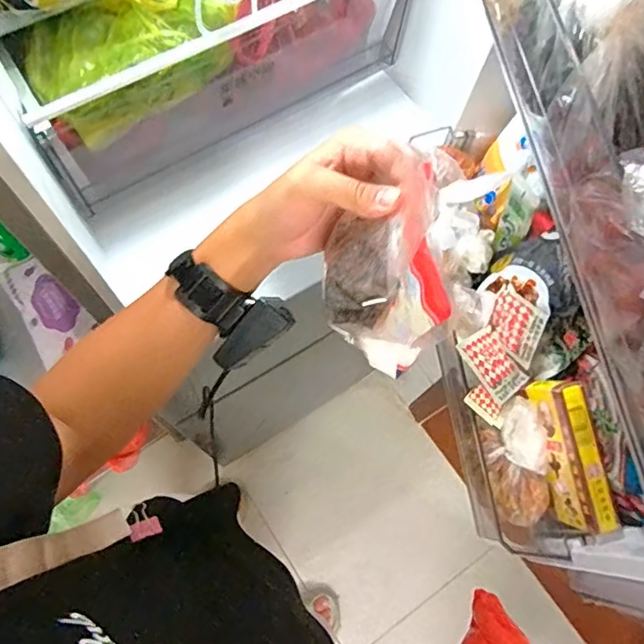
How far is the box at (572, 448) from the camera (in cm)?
45.5
